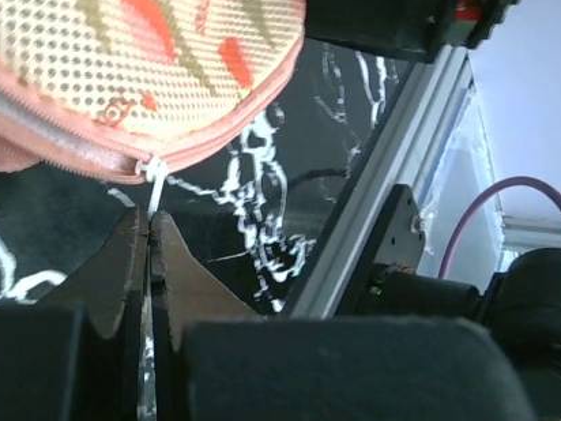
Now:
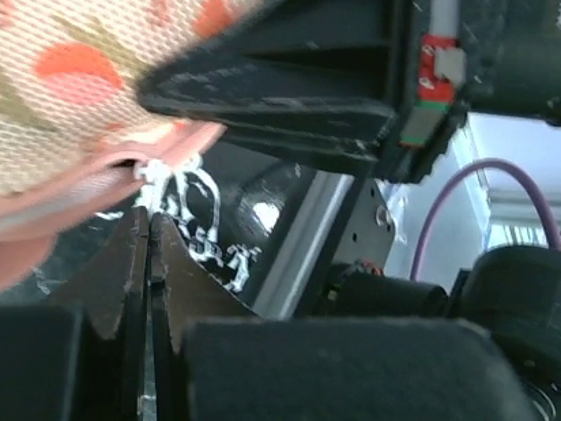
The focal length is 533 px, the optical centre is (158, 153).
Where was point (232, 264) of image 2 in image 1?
[292, 252]
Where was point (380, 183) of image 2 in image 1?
[415, 193]
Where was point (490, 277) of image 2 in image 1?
[525, 277]
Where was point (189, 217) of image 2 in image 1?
[264, 202]
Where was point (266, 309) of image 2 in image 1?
[312, 300]
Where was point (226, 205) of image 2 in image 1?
[291, 196]
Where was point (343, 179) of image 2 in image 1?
[384, 186]
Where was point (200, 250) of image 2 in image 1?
[269, 234]
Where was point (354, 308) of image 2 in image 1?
[396, 302]
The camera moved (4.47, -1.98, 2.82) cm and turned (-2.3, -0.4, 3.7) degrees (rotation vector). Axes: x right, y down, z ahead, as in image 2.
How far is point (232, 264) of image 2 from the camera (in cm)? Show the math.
Match in image 1: (292, 252)
Lens distortion: small
Without the rotation = (292, 252) rotated by (2.3, 0.4, -3.7) degrees = (301, 221)
Disparity in x = 301 − 232 = 69 px
Pixels from centre = 301 − 158 = 143 px
Depth = (focal length × move right − pixels from centre × move ahead) / disparity = (533 × 4.47 − 143 × 2.82) / 69 = (2382.51 − 403.26) / 69 = 1979.25 / 69 = 28.7 cm
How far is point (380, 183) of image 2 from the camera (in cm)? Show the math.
Match in image 1: (415, 193)
Lens distortion: small
Without the rotation = (415, 193) rotated by (2.3, 0.4, -3.7) degrees = (421, 155)
Disparity in x = 421 − 380 = 41 px
Pixels from centre = 421 − 158 = 263 px
Depth = (focal length × move right − pixels from centre × move ahead) / disparity = (533 × 4.47 − 263 × 2.82) / 41 = (2382.51 − 741.66) / 41 = 1640.85 / 41 = 40.0 cm
